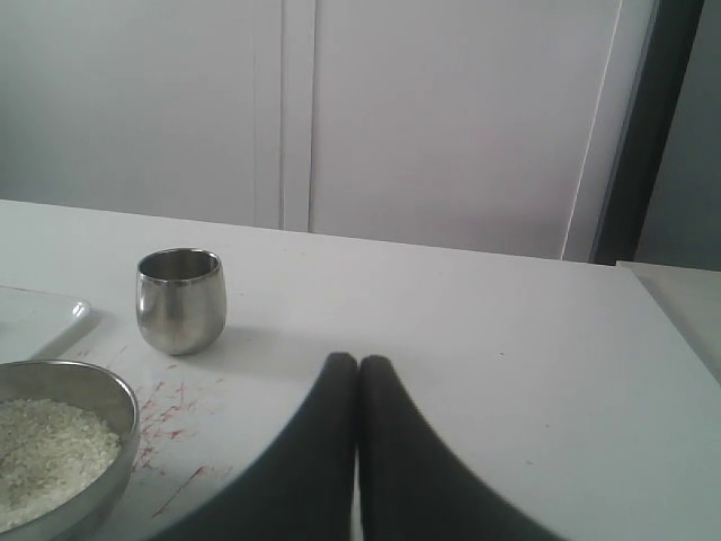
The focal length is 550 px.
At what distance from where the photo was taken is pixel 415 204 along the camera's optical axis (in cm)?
118.3

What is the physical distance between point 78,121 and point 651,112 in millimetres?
1147

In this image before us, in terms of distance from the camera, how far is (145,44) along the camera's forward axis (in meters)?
1.13

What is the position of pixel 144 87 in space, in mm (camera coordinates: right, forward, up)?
(-446, 1167, 336)

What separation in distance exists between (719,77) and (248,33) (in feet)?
2.78

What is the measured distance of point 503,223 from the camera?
1.17 metres

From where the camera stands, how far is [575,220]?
45.22 inches

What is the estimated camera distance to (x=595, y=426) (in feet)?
1.43

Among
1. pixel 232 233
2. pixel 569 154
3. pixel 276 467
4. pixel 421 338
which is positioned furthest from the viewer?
pixel 569 154

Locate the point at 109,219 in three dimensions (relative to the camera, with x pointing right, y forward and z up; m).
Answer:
(-0.358, 0.804, 0.042)

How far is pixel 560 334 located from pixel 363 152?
0.68 metres

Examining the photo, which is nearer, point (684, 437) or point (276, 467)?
point (276, 467)

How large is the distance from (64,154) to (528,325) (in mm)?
1098

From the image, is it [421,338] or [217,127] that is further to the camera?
[217,127]

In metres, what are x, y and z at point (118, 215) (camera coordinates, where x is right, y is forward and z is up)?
(-0.353, 0.822, 0.048)

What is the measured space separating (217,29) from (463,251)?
2.298ft

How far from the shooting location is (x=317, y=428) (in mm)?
87

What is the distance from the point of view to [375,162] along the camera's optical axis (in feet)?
3.81

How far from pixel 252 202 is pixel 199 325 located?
79.3cm

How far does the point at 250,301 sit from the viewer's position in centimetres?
58.5

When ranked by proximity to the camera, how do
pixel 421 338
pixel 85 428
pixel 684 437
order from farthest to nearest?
pixel 421 338 > pixel 684 437 > pixel 85 428

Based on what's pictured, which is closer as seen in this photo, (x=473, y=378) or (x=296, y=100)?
(x=473, y=378)

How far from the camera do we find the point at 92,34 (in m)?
1.14
